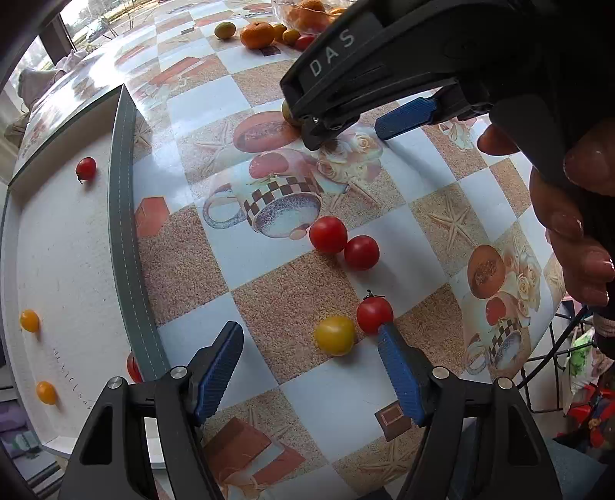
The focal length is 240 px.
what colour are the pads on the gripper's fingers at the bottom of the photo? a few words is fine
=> blue, with black mounts
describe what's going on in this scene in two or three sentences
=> a gripper with blue pads is held over a table with a checked, patterned covering, with small red and yellow tomatoes lying on it. a white tray with a grey rim sits on the left with a few more little fruits in it. another black gripper and a person's hand are at the right, and there's more fruit at the far end of the table.
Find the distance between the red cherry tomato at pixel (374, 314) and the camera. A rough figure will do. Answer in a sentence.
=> I'd say 0.12m.
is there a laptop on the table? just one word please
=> no
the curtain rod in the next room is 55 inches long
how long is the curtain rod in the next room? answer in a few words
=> 55 inches
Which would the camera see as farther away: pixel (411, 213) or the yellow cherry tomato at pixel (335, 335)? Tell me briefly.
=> Looks like pixel (411, 213).
